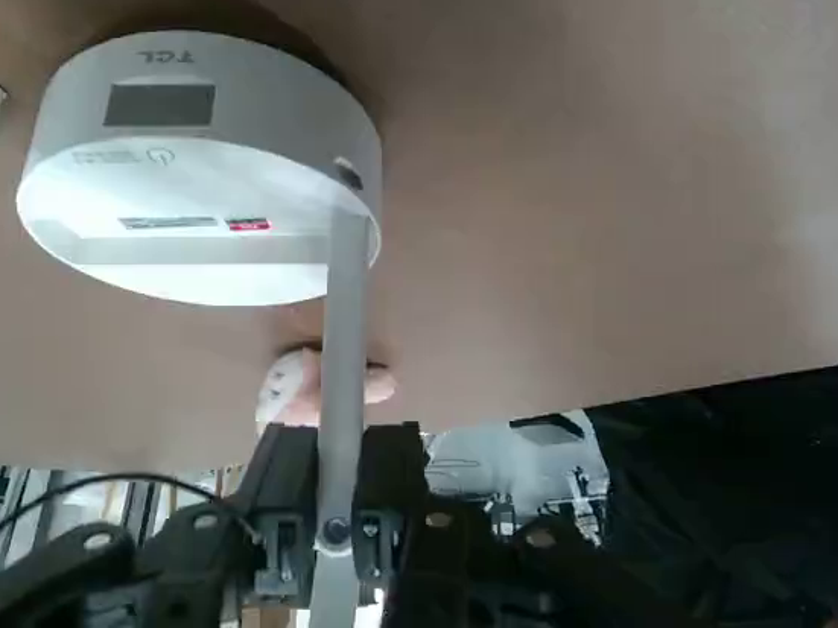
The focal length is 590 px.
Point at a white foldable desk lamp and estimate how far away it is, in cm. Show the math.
Pixel: (203, 171)
Endpoints: (25, 168), (380, 168)
Apparent size = 380 - 25 = 355 px
True size ≈ 10.5 cm
Distance = focal length · true size / apparent size = 590 · 10.5 / 355 = 17.5 cm
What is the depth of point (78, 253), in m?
0.21
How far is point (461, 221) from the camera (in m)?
0.27
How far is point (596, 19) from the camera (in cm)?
17.5
